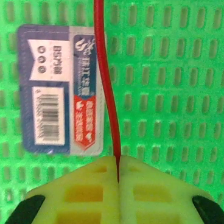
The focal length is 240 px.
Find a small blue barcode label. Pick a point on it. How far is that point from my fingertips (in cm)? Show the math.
Where the fingertips would meet: at (118, 169), depth ≈ 9.4 cm
Small blue barcode label: at (52, 96), depth ≈ 9.7 cm
Forward = object depth - fingertip depth = 9.7 - 9.4 = 0.3 cm
Right of the fingertips ≈ -2.7 cm
Down from the fingertips ≈ -2.9 cm
Distance = √(forward² + right² + down²) = √(0.3² + (-2.7)² + (-2.9)²) = 4.0 cm
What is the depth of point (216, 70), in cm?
9.9
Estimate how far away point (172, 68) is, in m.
0.10
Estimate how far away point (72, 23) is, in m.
0.09
